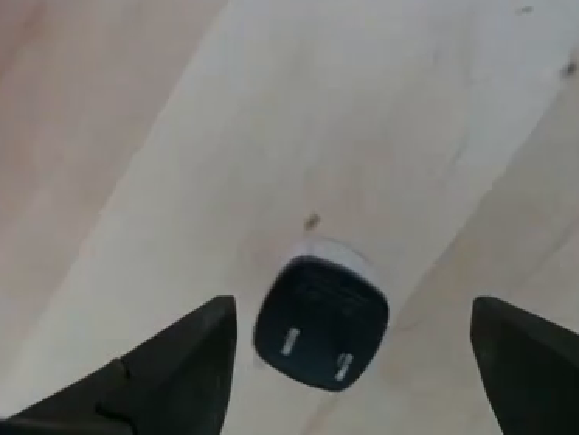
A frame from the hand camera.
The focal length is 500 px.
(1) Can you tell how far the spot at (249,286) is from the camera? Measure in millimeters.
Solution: 147 millimeters
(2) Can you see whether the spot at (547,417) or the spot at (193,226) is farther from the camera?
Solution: the spot at (193,226)
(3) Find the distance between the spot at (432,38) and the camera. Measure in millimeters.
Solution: 133 millimeters
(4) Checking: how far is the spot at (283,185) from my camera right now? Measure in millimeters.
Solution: 142 millimeters
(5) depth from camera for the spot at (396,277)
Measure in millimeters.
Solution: 143 millimeters
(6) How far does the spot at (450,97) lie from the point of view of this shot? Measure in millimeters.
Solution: 135 millimeters
